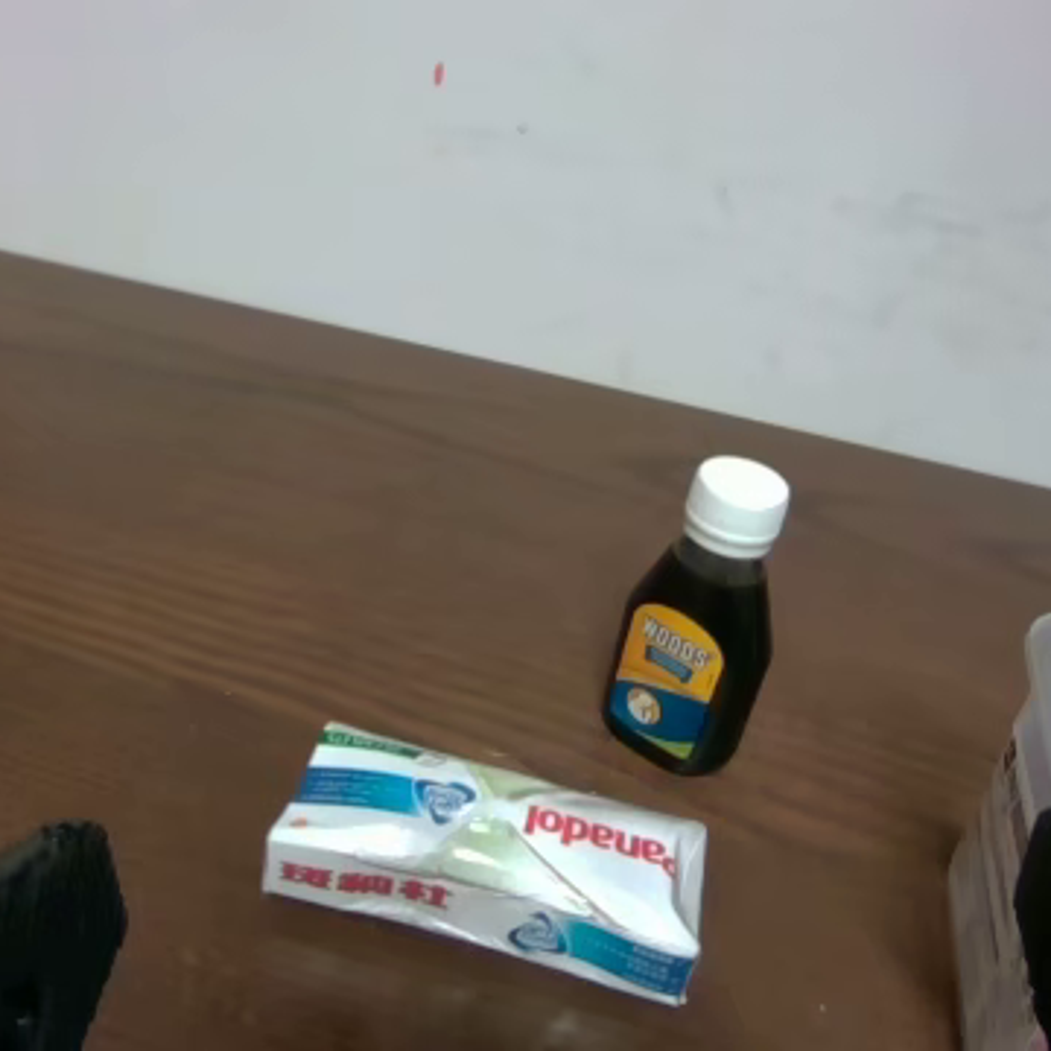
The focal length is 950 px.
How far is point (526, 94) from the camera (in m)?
0.544
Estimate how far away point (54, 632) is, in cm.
35.5
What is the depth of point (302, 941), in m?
0.265
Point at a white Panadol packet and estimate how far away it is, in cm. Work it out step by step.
Pixel: (480, 859)
Opposite edges: (291, 803), (698, 918)
Apparent span = sqrt((698 - 291)^2 + (918 - 803)^2) = 423 px
Physical span: about 11.7 cm
Depth = focal length * physical span / apparent span = 950 * 11.7 / 423 = 26.3 cm
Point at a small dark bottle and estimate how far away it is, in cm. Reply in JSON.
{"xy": [702, 632], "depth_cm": 30.9}
